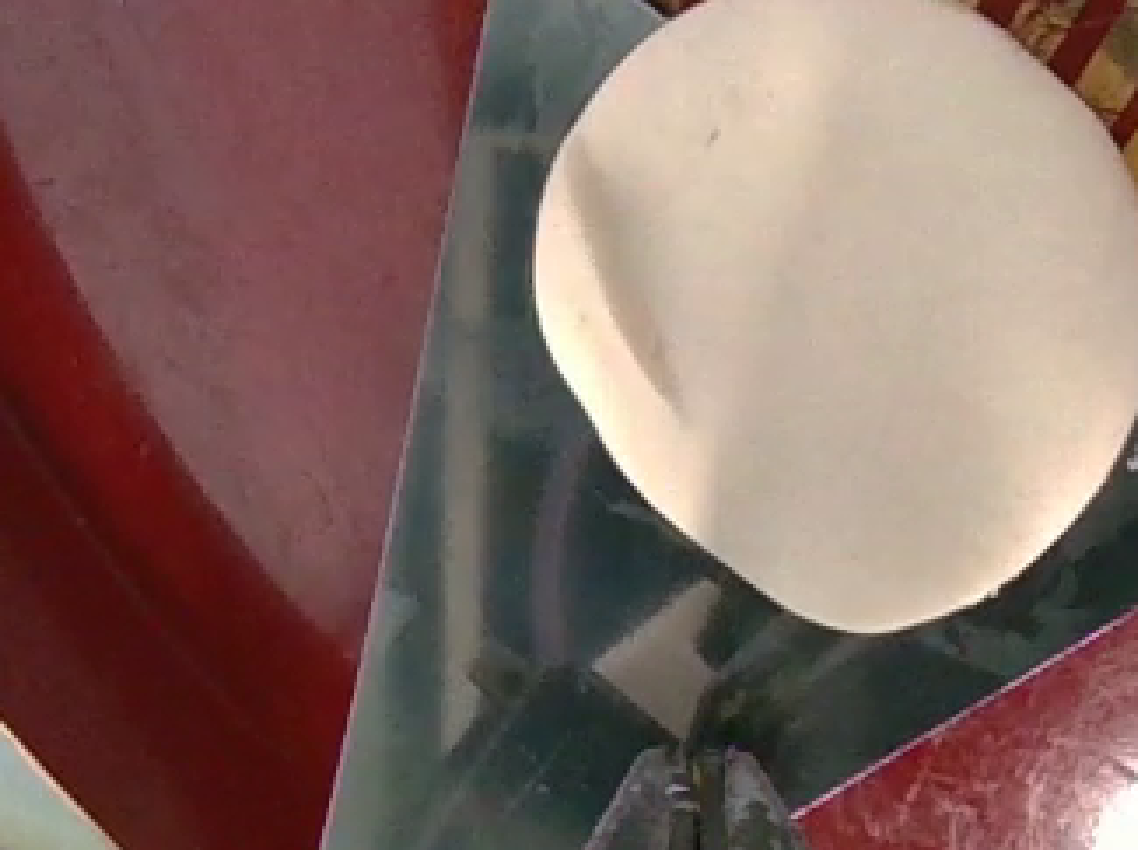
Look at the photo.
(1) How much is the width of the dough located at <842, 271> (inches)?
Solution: 2.1
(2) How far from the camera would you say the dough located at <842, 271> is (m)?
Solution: 0.123
